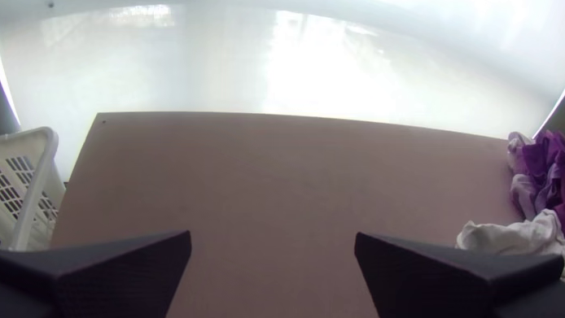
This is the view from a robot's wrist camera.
- If I'm looking through this camera, how far away is pixel (67, 312)?
- 38 millimeters
- distance from pixel (443, 73) to pixel (384, 115)?
- 214 millimeters
- depth of pixel (446, 237)
- 379 millimeters
- Who's farther from the camera here, pixel (466, 23) or pixel (443, 73)?
- Pixel (443, 73)
- camera to pixel (384, 115) distance pls
- 730 millimeters
